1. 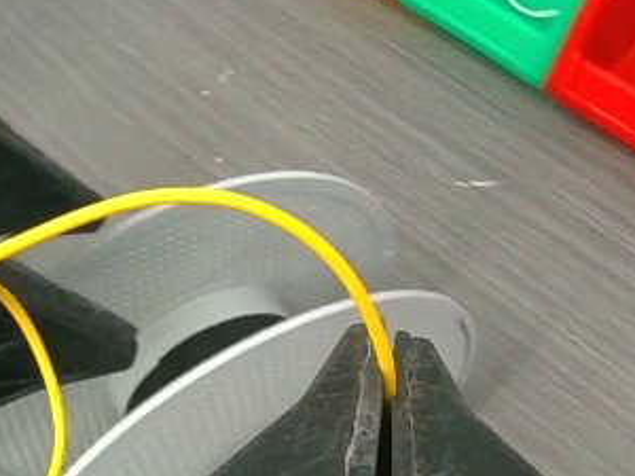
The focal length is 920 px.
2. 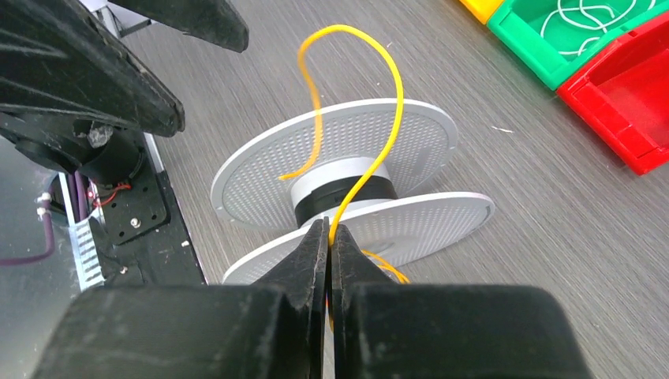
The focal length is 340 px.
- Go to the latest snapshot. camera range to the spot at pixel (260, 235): 376 mm
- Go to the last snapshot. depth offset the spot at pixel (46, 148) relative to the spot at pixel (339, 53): -160 mm
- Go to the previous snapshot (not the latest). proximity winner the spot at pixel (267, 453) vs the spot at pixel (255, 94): the spot at pixel (267, 453)
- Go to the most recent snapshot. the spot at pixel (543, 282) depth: 327 mm
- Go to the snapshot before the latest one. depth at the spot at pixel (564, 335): 474 mm
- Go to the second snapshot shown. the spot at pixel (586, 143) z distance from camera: 377 mm
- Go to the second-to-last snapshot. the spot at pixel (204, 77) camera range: 613 mm
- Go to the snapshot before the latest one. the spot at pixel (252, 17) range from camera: 632 mm
